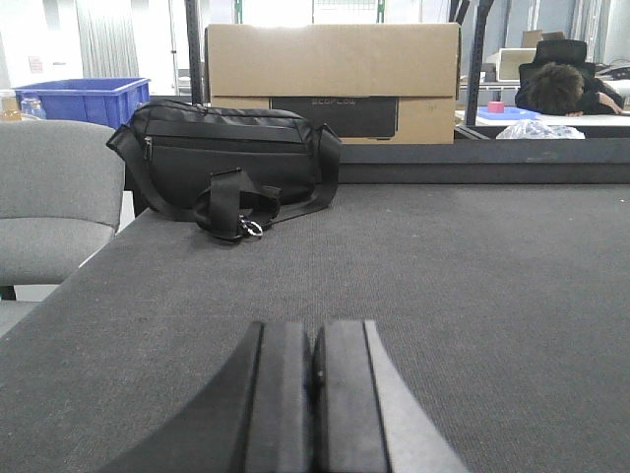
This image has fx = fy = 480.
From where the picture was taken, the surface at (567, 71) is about 206.5 cm away.
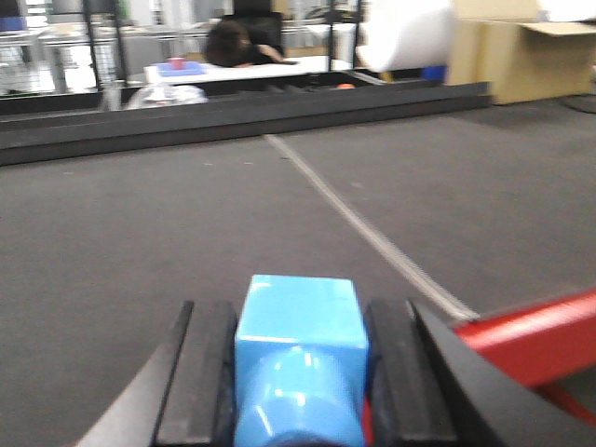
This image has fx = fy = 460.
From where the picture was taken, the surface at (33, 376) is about 49.8 cm away.
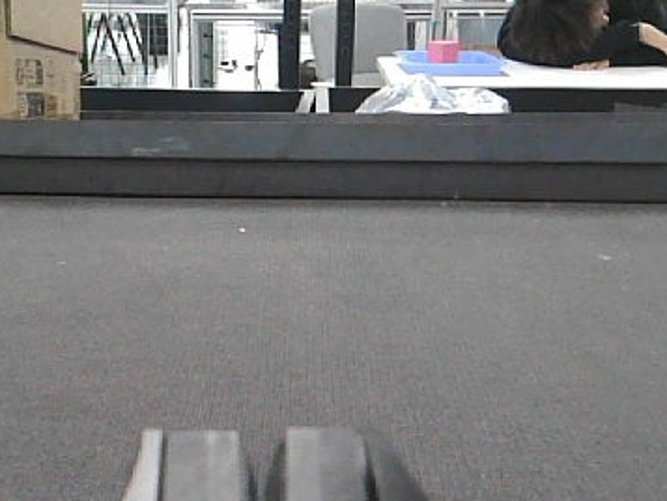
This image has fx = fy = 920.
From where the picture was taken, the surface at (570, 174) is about 90.0 cm away.
